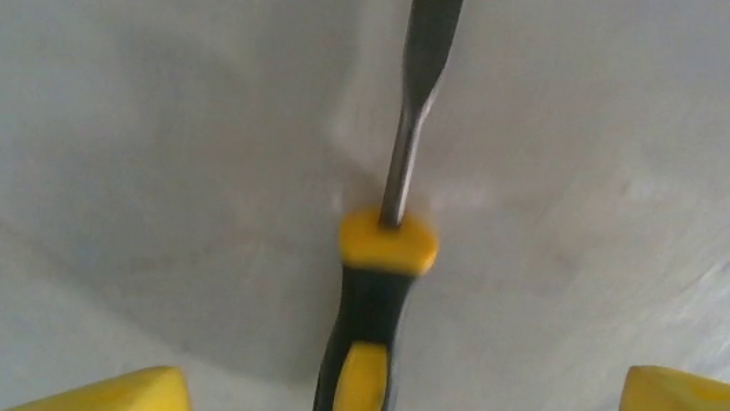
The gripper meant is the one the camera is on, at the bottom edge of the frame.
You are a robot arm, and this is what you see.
Report fingertip-to-screwdriver at pixel (376, 342) range. [m] Return JSON.
Answer: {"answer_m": 0.011}
